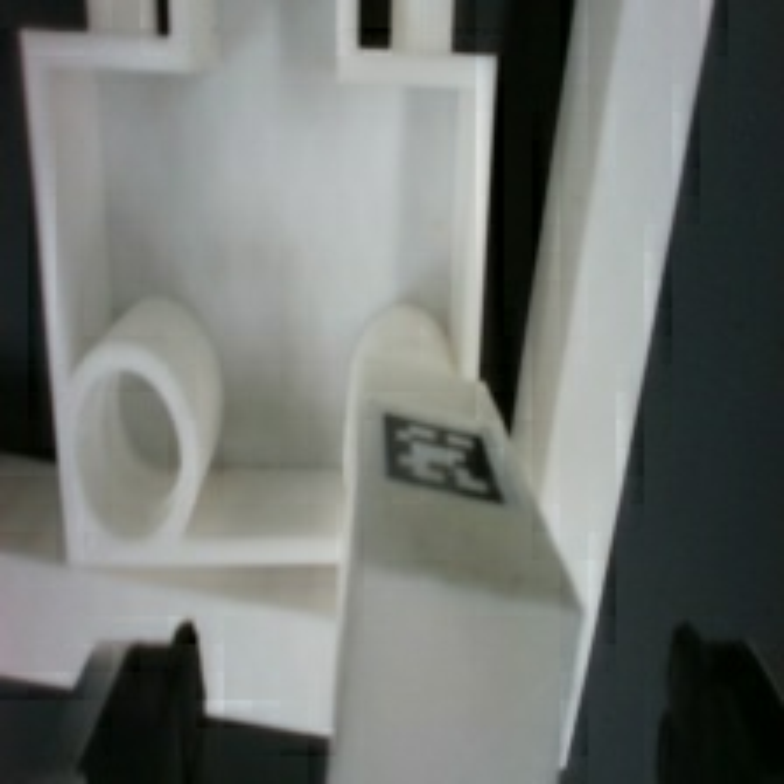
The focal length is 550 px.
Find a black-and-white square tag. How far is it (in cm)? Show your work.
Position in the image: (418, 453)
Opposite edges: (386, 446), (492, 470)
Size in the image = sqrt((492 - 386)**2 + (470 - 446)**2) = 109 px
Actual size ~ 1.9 cm
Depth = focal length * actual size / size in the image = 550 * 1.9 / 109 = 9.6 cm
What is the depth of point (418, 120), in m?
0.150
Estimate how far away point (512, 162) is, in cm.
15.5
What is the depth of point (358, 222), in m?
0.153
